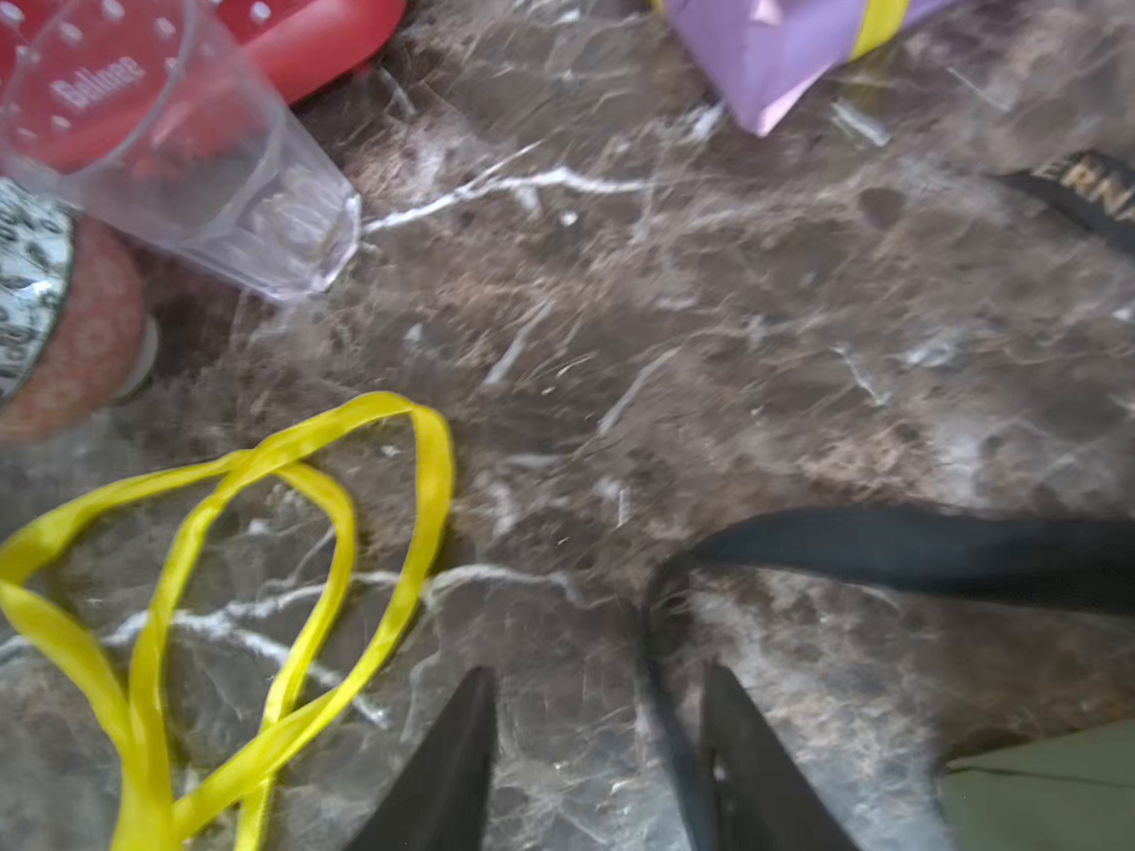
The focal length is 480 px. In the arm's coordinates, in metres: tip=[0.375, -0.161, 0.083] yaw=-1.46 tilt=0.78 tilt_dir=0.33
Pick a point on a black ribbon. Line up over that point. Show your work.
Black ribbon: pixel (989, 562)
Where the gripper would land: (641, 645)
Offset right in the picture ~ 0.106 m
Offset up in the picture ~ 0.024 m
Picture right, in the arm's axes = (cos(yaw), sin(yaw)) = (cos(-1.46), sin(-1.46)) = (0.111, -0.994)
Picture up, in the arm's axes = (-sin(yaw), cos(yaw)) = (0.994, 0.111)
Move = offset right * picture right + offset up * picture up = 0.106 * (0.111, -0.994) + 0.024 * (0.994, 0.111) = (0.036, -0.103) m
New position = tip + move = (0.375, -0.161) + (0.036, -0.103) = (0.411, -0.264) m
Distance to move = sqrt(0.036**2 + (-0.103)**2) = 0.109 m
Already lined up (within 0.02 m)? 0.109 >= 0.02, so no
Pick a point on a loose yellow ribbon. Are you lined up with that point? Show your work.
Loose yellow ribbon: pixel (176, 579)
Where the gripper would land: (641, 645)
Offset right in the picture ~ -0.203 m
Offset up in the picture ~ 0.022 m
Picture right, in the arm's axes = (cos(yaw), sin(yaw)) = (cos(-1.46), sin(-1.46)) = (0.111, -0.994)
Picture up, in the arm's axes = (-sin(yaw), cos(yaw)) = (0.994, 0.111)
Move = offset right * picture right + offset up * picture up = -0.203 * (0.111, -0.994) + 0.022 * (0.994, 0.111) = (-0.001, 0.204) m
New position = tip + move = (0.375, -0.161) + (-0.001, 0.204) = (0.374, 0.043) m
Distance to move = sqrt((-0.001)**2 + 0.204**2) = 0.204 m
Lined up (within 0.02 m)? 0.204 >= 0.02, so no
